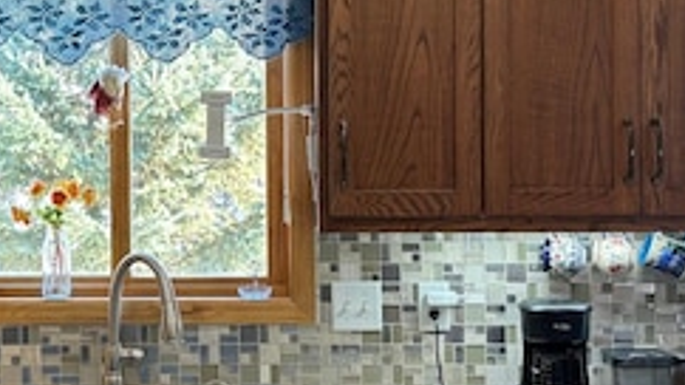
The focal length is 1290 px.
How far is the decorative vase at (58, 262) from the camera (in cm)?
315.0
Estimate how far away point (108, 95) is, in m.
3.146
